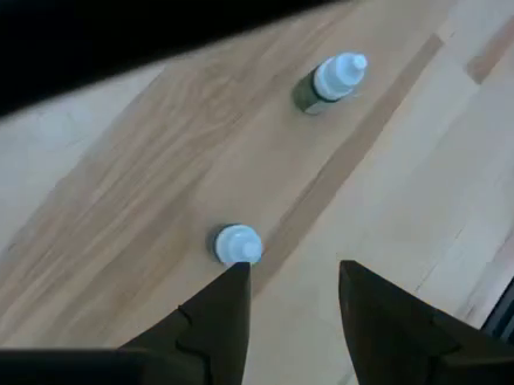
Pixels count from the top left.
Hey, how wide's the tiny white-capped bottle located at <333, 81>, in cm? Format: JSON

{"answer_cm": 1.7}

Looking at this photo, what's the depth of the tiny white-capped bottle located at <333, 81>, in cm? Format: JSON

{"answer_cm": 16.2}

